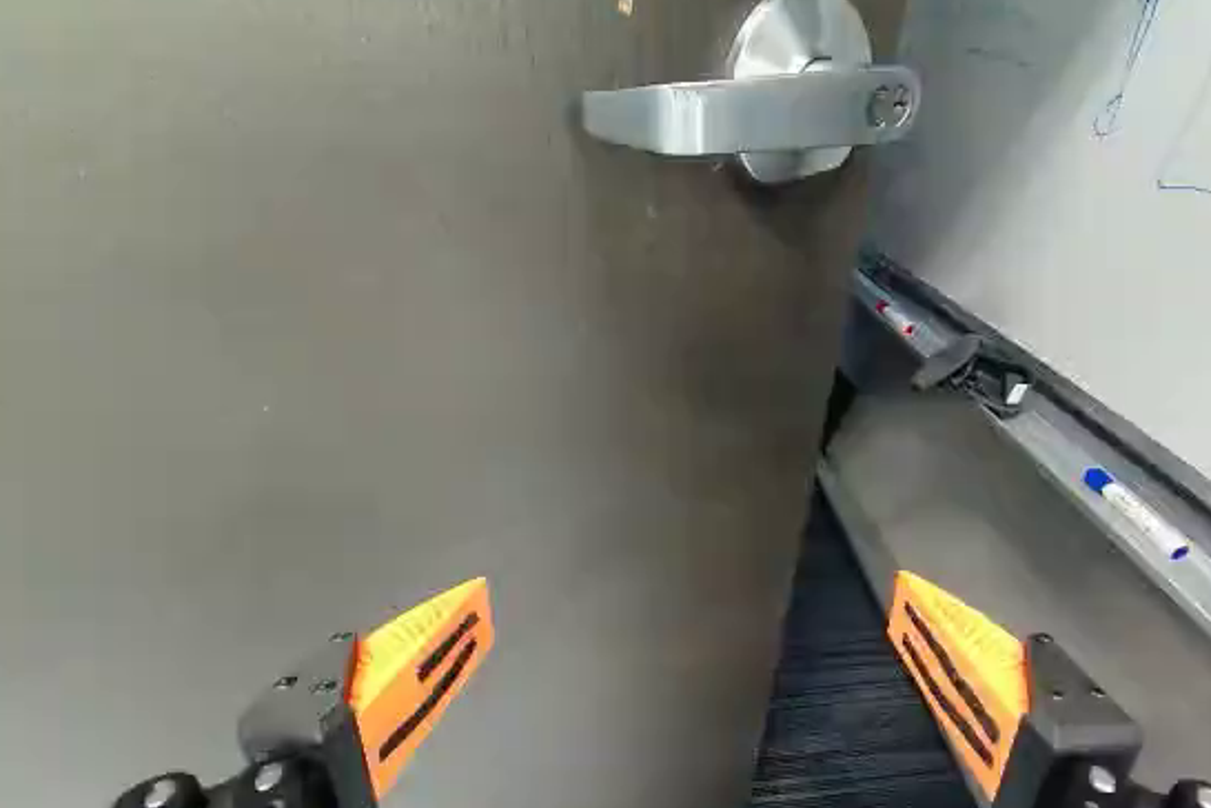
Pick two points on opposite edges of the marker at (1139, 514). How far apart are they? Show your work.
True size ≈ 11.8 cm
Edges: (1090, 469), (1185, 556)
Apparent size = √((1185 - 1090)² + (556 - 469)²) = 129 px
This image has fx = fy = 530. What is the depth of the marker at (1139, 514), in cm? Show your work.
Distance from the camera = focal length · true size / apparent size = 530 · 11.8 / 129 = 48.5 cm
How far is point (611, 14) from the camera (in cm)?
21.8
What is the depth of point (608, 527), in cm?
37.6
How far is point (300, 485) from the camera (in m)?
0.257
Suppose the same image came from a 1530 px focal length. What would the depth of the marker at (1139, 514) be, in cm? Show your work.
Distance from the camera = focal length · true size / apparent size = 1530 · 11.8 / 129 = 140.0 cm
